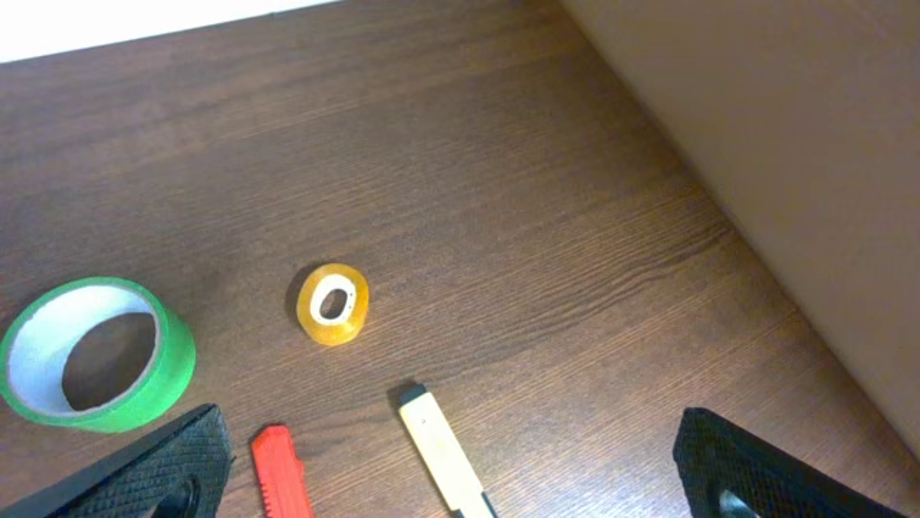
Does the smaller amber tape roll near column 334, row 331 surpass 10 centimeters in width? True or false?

False.

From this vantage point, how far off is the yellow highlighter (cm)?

31.3

